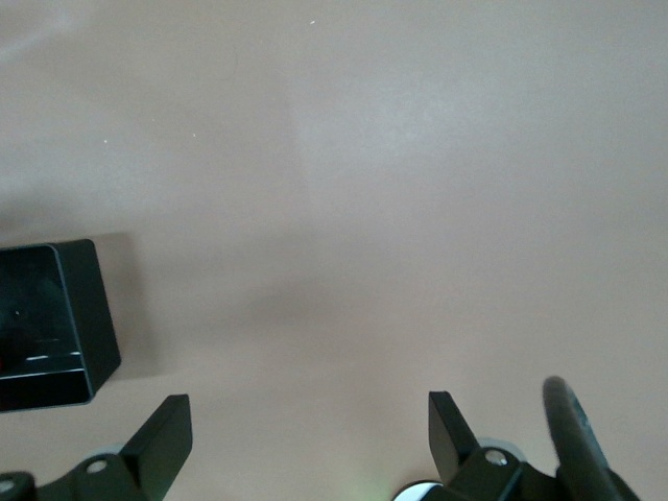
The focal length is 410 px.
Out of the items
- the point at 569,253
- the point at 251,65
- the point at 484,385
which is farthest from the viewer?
the point at 484,385

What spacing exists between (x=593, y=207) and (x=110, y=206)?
0.766 m

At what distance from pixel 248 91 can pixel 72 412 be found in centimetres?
63.3

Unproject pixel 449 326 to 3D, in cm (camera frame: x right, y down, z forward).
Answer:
(18.8, 12.3, 67.2)

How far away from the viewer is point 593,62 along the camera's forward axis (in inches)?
23.28

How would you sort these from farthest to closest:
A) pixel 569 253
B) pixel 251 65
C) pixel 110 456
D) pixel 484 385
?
pixel 484 385, pixel 569 253, pixel 251 65, pixel 110 456

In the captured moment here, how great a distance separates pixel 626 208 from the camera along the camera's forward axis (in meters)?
0.632

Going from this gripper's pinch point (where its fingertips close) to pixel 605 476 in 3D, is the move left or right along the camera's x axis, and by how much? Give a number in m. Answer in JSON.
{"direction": "right", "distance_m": 0.073}

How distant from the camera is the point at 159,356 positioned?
0.688 metres

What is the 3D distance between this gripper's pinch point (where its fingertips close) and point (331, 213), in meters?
0.489

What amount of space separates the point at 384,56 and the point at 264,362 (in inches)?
20.60

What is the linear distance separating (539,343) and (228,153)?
0.597 metres

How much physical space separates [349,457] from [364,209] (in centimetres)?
44.6

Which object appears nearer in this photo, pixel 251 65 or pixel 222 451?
pixel 251 65

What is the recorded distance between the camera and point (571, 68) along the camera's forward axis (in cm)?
59.3

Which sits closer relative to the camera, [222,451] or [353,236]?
[353,236]

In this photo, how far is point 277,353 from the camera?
685 mm

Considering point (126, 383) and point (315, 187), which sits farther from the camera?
point (126, 383)

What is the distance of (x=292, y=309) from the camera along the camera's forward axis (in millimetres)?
669

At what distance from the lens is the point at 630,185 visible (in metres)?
0.625

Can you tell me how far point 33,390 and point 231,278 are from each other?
36.5 centimetres

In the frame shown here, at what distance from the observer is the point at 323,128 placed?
24.14 inches

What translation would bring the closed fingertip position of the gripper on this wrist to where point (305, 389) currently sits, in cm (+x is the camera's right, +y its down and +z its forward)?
(-4.3, 17.8, 53.3)

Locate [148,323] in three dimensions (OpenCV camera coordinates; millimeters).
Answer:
(-316, 119, 676)

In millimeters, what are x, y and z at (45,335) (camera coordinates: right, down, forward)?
(-486, 139, 667)

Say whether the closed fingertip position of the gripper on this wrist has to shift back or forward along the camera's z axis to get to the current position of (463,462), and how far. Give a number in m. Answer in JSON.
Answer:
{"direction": "back", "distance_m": 0.053}

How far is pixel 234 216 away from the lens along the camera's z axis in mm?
640
